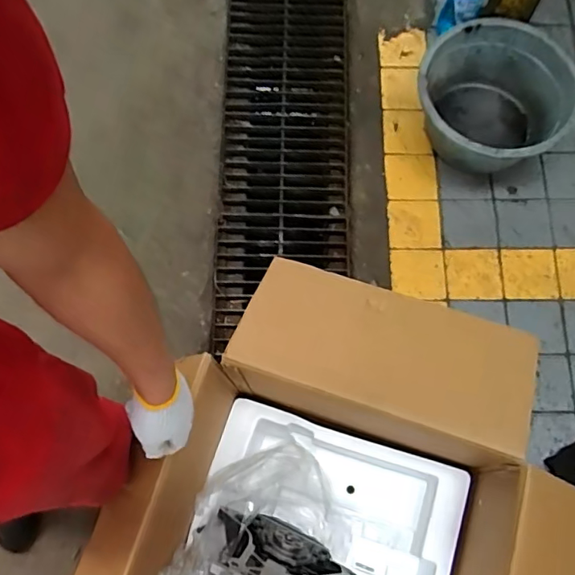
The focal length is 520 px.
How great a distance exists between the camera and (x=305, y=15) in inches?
76.13

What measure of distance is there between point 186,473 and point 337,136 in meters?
1.185

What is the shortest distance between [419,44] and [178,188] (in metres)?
0.935

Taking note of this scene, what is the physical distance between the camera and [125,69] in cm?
189.1

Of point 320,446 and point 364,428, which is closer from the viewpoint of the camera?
point 364,428

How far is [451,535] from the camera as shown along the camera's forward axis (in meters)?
0.998

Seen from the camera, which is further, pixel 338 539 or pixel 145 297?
pixel 338 539

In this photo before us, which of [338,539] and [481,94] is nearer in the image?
[338,539]

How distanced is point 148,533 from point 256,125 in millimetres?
1286

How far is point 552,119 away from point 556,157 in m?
0.106

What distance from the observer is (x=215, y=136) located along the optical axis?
171.7cm

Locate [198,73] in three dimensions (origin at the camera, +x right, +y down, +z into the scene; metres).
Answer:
(-0.303, -0.705, 1.850)

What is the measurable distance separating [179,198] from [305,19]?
0.818m

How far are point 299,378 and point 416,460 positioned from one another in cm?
36.5

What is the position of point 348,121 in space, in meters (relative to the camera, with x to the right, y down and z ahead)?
(0.193, -0.518, 1.747)

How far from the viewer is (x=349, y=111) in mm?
1760

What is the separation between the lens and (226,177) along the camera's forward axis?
1.683 m

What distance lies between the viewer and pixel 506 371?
938 mm

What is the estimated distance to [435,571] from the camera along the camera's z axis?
98.8 centimetres

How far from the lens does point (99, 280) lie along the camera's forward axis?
1.306ft

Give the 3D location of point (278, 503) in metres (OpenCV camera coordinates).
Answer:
(-0.021, 0.517, 1.175)

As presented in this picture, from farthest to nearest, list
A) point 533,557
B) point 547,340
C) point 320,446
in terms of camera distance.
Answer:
1. point 547,340
2. point 320,446
3. point 533,557

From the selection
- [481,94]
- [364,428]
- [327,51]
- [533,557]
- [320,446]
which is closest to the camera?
[533,557]
